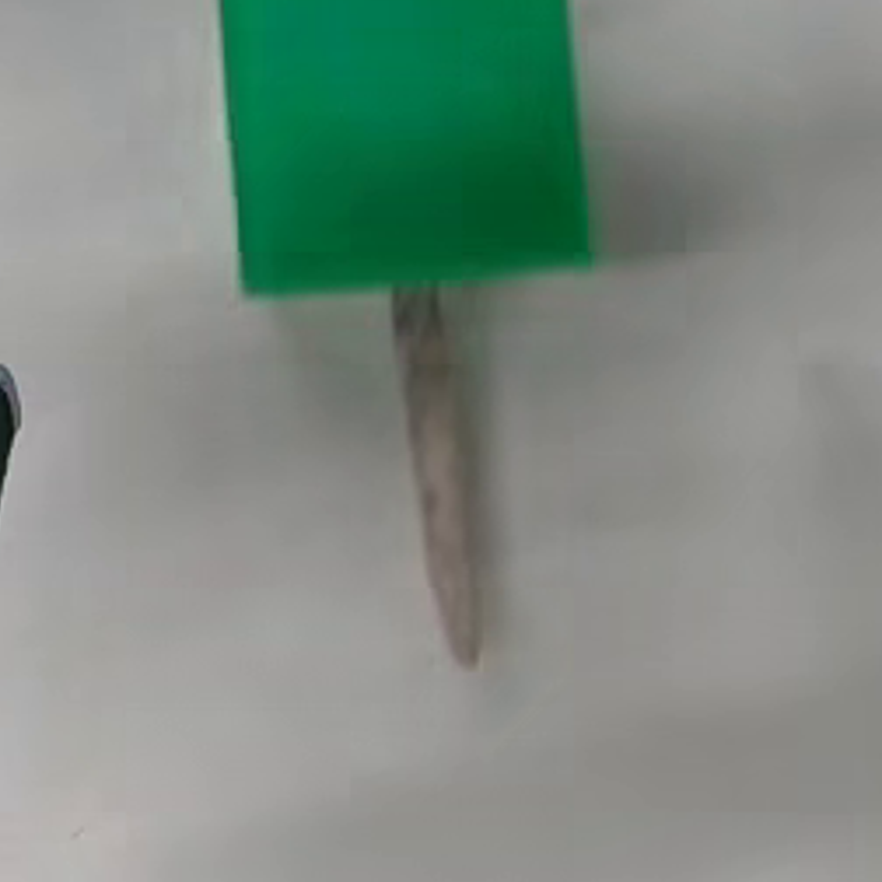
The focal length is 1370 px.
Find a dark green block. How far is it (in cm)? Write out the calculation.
Position in the image: (400, 64)
Edge pixels: (229, 123), (574, 93)
Apparent size = √((574 - 229)² + (123 - 93)²) = 346 px
Actual size ≈ 2.7 cm
Distance = focal length · actual size / apparent size = 1370 · 2.7 / 346 = 10.7 cm
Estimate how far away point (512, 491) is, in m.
0.131
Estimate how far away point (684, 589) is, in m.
0.129
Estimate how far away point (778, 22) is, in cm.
13.4
